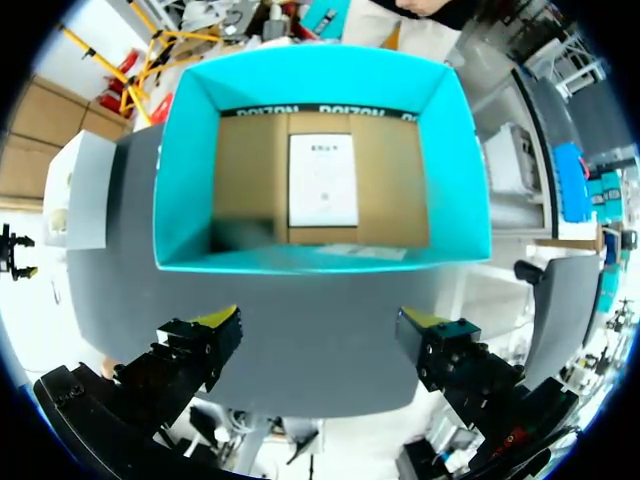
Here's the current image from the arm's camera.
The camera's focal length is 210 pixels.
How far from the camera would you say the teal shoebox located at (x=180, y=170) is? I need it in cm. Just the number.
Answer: 23.4
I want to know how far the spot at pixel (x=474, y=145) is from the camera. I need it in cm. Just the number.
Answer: 19.8
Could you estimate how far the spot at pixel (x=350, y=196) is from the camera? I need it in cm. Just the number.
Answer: 34.5
